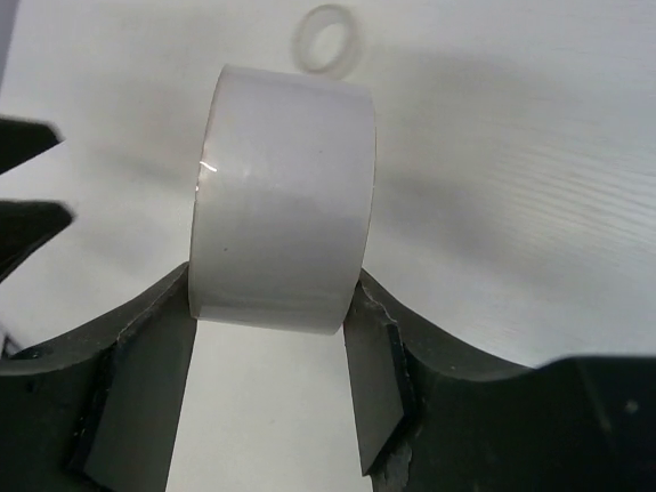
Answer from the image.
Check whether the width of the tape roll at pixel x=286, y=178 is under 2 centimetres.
No.
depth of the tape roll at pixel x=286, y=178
11.4 centimetres.
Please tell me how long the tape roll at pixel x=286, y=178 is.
7.6 centimetres.
